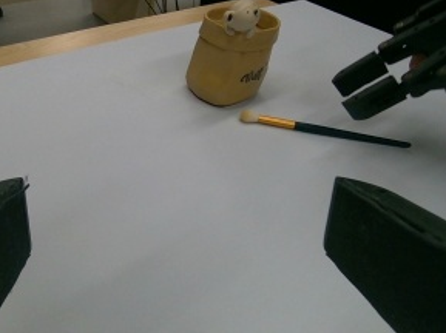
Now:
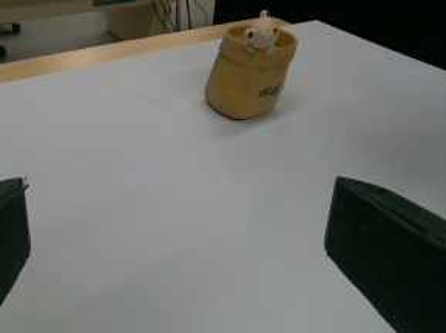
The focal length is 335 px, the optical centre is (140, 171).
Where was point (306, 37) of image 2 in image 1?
[292, 18]
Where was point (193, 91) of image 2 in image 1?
[175, 77]
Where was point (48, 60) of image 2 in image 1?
[25, 48]
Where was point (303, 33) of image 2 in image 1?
[287, 13]
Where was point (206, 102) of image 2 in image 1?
[187, 88]
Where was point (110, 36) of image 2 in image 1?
[96, 19]
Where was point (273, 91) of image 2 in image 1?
[256, 76]
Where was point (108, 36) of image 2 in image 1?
[94, 19]
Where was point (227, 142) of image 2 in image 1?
[209, 130]
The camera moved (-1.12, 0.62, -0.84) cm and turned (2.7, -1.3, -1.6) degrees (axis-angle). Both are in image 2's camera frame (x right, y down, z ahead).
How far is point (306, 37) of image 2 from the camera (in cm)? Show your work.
Match in image 1: (292, 18)
Lens distortion: small
With the camera's turn undone = (292, 18) rotated by (-2.7, 1.3, 1.6) degrees = (302, 40)
Shift in x = 302 − 306 = -4 px, too small to triangulate
Depth ≈ 56.7 cm
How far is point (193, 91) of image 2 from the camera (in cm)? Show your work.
Match in image 1: (175, 77)
Lens distortion: small
With the camera's turn undone = (175, 77) rotated by (-2.7, 1.3, 1.6) degrees = (185, 95)
Shift in x = 185 − 193 = -8 px, too small to triangulate
Depth ≈ 40.0 cm
